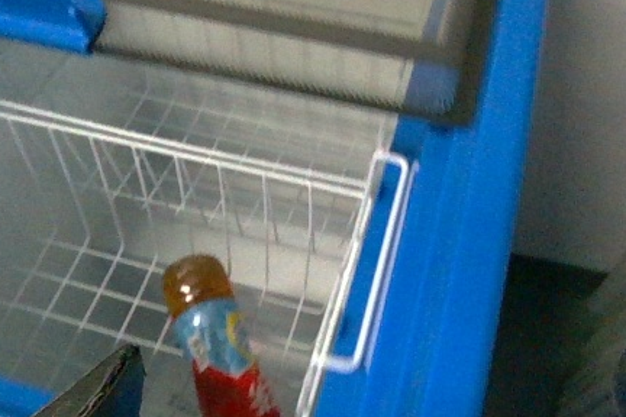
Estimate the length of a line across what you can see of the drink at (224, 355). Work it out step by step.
Actual size ≈ 5.0 cm
Endpoints: (191, 369), (248, 347)
Size in pixels = √((248 - 191)² + (369 - 347)²) = 61 px
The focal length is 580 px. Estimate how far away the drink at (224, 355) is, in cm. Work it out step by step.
Depth = focal length × actual size / size in pixels = 580 × 5.0 / 61 = 47.5 cm
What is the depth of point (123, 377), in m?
0.092
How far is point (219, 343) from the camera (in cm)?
47.0
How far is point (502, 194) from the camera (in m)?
0.276
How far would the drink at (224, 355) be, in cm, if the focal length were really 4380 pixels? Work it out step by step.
Depth = focal length × actual size / size in pixels = 4380 × 5.0 / 61 = 359.0 cm
